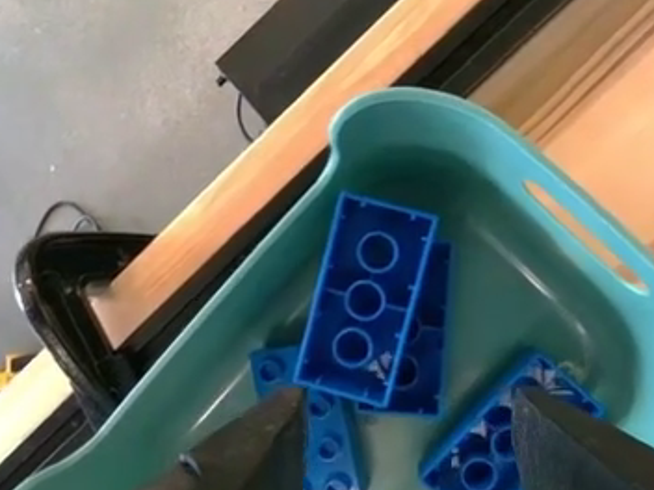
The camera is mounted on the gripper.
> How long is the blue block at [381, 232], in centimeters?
It's about 6.4 cm long.
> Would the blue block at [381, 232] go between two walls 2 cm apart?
no
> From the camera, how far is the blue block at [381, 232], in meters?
0.191 m from the camera.
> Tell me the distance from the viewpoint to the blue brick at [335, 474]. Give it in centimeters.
I'd say 22.7 cm.
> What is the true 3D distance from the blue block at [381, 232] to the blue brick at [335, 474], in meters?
Around 0.095 m.
